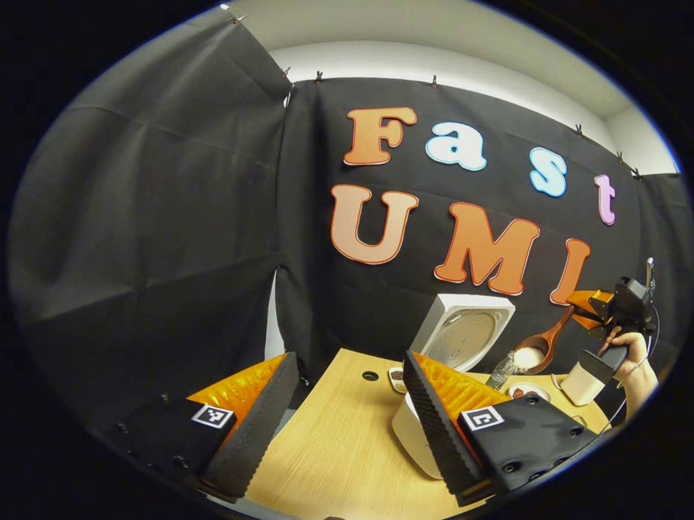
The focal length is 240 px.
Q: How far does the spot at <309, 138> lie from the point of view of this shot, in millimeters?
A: It's 833 millimeters away.
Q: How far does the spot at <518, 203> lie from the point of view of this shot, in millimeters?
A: It's 633 millimeters away.
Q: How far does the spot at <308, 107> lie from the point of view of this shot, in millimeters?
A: It's 812 millimeters away.
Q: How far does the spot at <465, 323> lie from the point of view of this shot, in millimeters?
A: It's 385 millimeters away.
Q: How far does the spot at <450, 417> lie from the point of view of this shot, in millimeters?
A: It's 67 millimeters away.
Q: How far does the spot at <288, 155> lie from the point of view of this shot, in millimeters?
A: It's 842 millimeters away.
